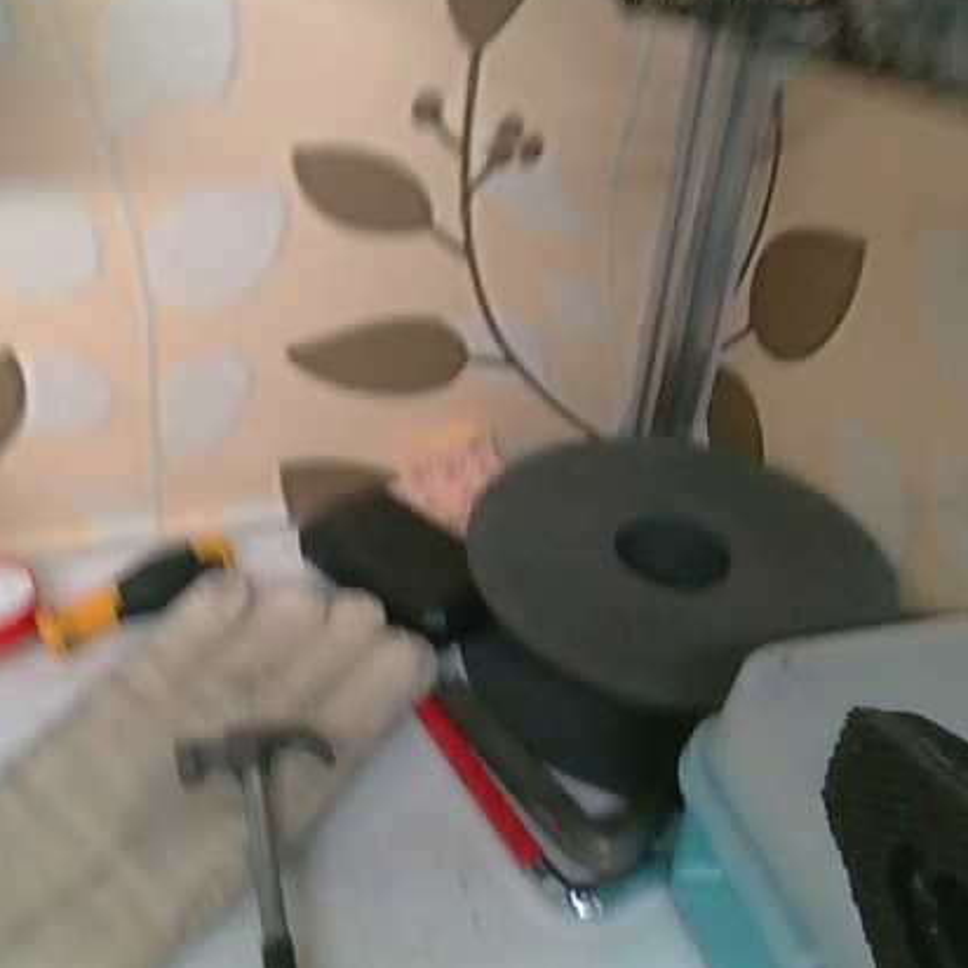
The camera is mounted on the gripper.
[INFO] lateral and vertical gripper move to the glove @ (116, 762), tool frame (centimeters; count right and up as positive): (-11.5, -22.8)
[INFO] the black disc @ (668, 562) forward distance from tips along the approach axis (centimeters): 31.3
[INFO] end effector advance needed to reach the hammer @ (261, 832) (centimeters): 17.9
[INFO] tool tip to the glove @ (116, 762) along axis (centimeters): 22.2
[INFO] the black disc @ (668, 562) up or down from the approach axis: down
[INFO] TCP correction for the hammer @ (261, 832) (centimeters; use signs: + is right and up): (-4.5, -22.1)
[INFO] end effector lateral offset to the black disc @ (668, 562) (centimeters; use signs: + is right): 14.3
